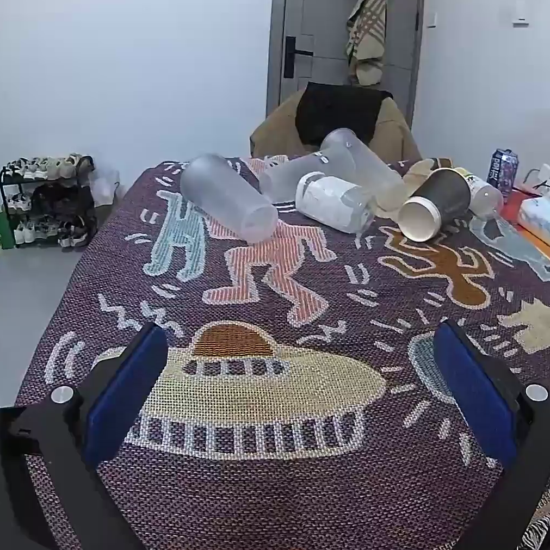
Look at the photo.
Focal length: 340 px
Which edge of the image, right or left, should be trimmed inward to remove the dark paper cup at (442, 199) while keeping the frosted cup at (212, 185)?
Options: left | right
right
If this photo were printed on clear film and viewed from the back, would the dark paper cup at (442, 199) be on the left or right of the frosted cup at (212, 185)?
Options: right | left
left
